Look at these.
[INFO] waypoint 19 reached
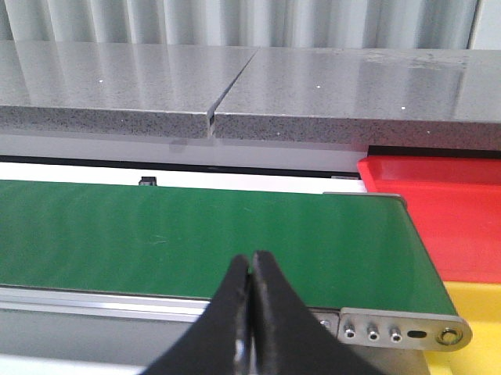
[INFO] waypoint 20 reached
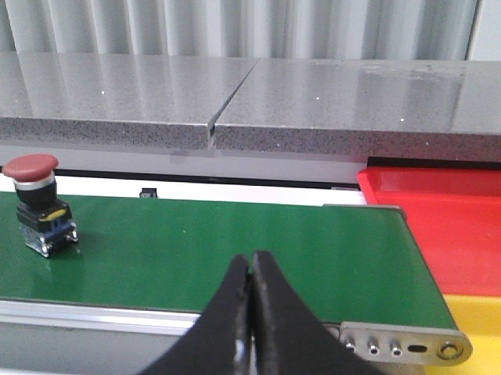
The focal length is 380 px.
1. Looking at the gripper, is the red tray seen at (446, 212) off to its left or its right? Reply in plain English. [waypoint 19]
Horizontally, the red tray seen at (446, 212) is offset from the gripper to the right.
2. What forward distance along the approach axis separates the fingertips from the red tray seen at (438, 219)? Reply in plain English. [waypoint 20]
Looking down the gripper's axis, the fingertips are behind the red tray seen at (438, 219) by 34.2 centimetres.
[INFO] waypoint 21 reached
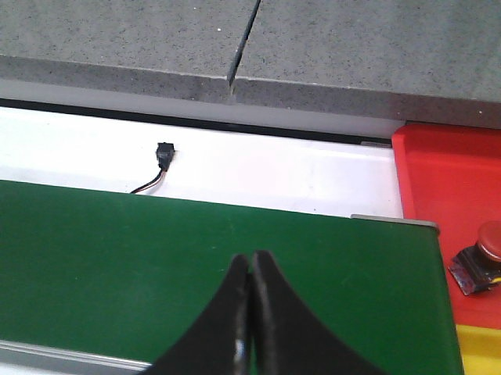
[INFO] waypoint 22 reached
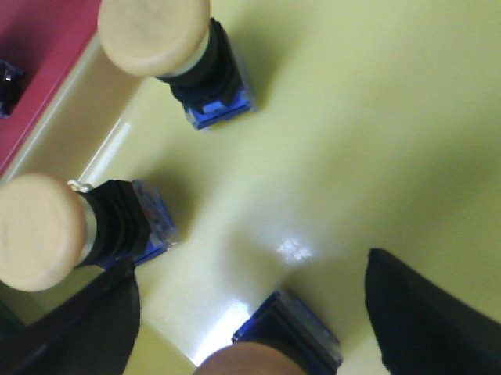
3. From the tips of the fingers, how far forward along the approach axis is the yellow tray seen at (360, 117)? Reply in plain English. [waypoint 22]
Along the tool axis, the yellow tray seen at (360, 117) sits beyond the tool tip by 8.3 centimetres.
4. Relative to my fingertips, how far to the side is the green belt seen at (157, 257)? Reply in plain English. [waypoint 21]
To be in line with the green belt seen at (157, 257), the fingertips should slide 8.2 centimetres left.
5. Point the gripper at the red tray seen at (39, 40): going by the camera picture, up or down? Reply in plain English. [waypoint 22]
To point right at the red tray seen at (39, 40), the image-frame shift for the gripper is up.
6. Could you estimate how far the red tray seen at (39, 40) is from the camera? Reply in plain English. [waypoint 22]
The depth of the red tray seen at (39, 40) is 22.8 centimetres.
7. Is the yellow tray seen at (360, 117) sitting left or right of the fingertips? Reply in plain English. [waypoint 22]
Relative to my fingers, the yellow tray seen at (360, 117) is on my right.
